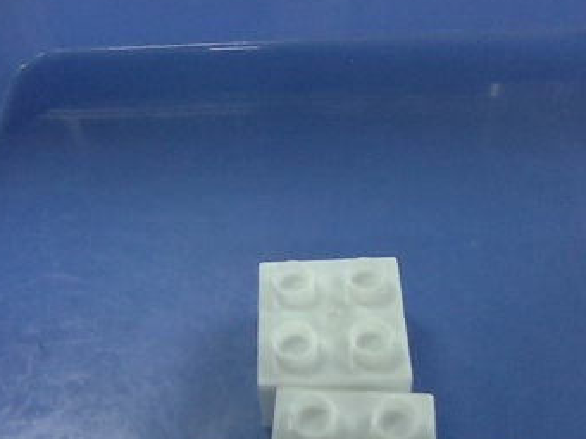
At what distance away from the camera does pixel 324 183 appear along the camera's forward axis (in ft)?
0.75

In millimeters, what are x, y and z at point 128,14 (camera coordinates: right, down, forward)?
(-55, -68, 265)

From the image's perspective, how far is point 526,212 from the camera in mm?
218

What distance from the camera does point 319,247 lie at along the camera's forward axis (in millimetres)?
214

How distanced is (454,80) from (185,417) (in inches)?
5.42

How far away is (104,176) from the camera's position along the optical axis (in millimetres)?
234

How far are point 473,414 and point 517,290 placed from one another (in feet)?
0.12

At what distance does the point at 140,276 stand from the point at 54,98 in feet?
0.27

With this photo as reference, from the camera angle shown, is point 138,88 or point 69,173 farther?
point 138,88

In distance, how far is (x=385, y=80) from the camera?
256 millimetres

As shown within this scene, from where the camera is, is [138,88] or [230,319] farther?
[138,88]

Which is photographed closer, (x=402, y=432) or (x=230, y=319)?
(x=402, y=432)

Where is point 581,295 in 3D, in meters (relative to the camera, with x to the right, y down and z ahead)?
(0.072, 0.019, 0.200)

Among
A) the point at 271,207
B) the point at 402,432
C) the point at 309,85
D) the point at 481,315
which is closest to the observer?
the point at 402,432

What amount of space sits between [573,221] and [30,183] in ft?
0.50

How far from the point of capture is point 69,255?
21.5cm

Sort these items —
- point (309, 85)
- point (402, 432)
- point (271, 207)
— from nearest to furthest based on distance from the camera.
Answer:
point (402, 432)
point (271, 207)
point (309, 85)

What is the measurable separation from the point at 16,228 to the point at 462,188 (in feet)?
0.41

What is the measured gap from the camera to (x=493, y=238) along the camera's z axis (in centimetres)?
21.3

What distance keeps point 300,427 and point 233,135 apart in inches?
4.36

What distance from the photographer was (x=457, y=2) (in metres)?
0.26

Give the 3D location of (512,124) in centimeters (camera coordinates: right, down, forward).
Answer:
(6.6, -2.9, 24.1)

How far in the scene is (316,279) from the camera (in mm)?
182
